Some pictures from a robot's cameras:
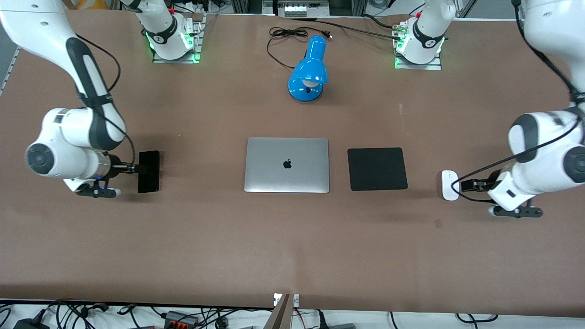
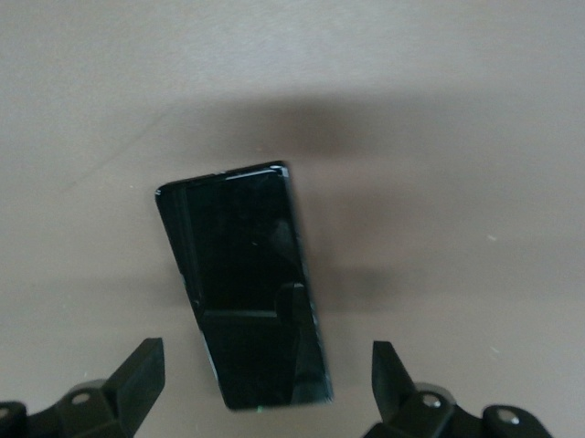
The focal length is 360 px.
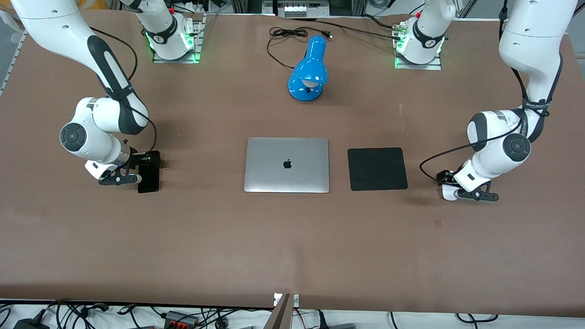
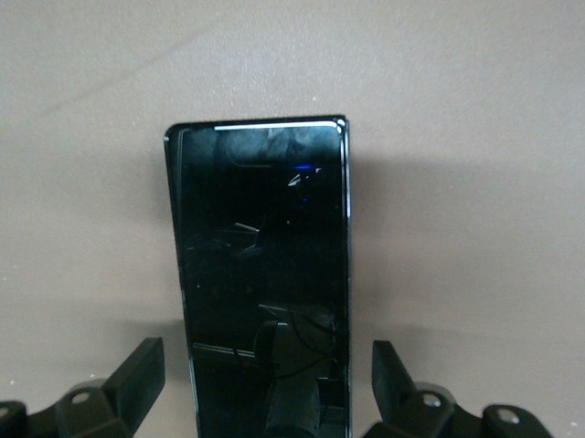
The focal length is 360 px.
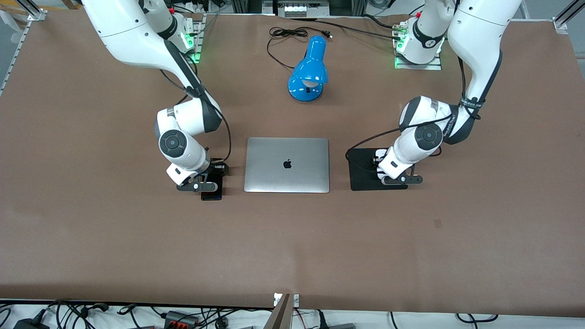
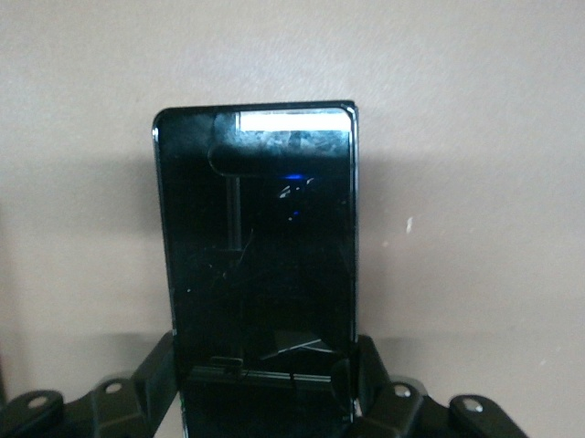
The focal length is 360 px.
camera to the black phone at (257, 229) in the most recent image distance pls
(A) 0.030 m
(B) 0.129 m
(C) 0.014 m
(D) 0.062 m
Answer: B
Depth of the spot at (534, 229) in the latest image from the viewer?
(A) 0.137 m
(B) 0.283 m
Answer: A
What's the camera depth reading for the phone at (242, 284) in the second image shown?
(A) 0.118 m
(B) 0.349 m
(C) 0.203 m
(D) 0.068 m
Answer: C
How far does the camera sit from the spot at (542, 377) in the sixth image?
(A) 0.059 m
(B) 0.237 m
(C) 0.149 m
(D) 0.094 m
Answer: C
